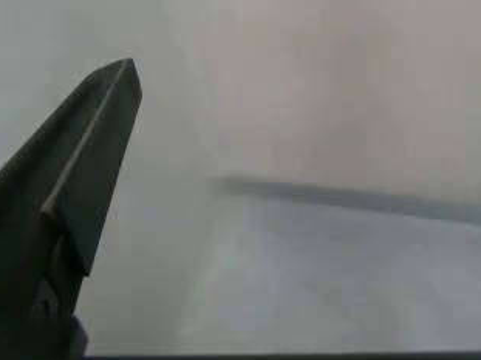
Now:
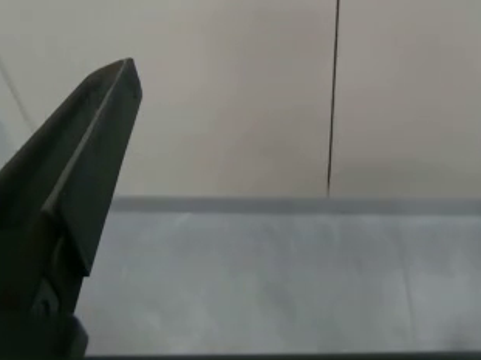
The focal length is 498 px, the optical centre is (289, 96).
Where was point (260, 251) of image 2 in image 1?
[407, 250]
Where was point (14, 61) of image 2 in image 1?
[223, 50]
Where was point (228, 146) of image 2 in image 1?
[398, 142]
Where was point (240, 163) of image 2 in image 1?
[406, 160]
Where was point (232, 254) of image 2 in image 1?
[380, 250]
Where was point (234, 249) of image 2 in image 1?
[381, 246]
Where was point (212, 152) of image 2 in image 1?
[382, 147]
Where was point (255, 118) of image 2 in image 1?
[432, 117]
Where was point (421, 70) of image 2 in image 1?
out of view
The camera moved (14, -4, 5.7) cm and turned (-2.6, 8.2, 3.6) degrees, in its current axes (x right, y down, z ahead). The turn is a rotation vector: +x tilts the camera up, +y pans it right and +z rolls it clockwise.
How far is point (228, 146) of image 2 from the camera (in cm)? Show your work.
Same point in image 1: (398, 142)
Lens distortion: small
With the camera's turn undone = (398, 142) rotated by (2.6, -8.2, -3.6) degrees = (327, 114)
Disparity in x = 327 - 228 = 99 px
Pixels from centre = 327 - 289 = 38 px
Depth = (focal length * move right - pixels from centre * move ahead) / disparity = (498 * 14 - 38 * 5.7) / 99 = (6972 - 216.6) / 99 = 6755.4 / 99 = 68.2 cm
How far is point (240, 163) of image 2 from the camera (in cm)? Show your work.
Same point in image 1: (406, 160)
Lens distortion: small
With the camera's turn undone = (406, 160) rotated by (2.6, -8.2, -3.6) degrees = (335, 131)
Disparity in x = 335 - 240 = 95 px
Pixels from centre = 335 - 289 = 46 px
Depth = (focal length * move right - pixels from centre * move ahead) / disparity = (498 * 14 - 46 * 5.7) / 95 = (6972 - 262.2) / 95 = 6709.8 / 95 = 70.6 cm
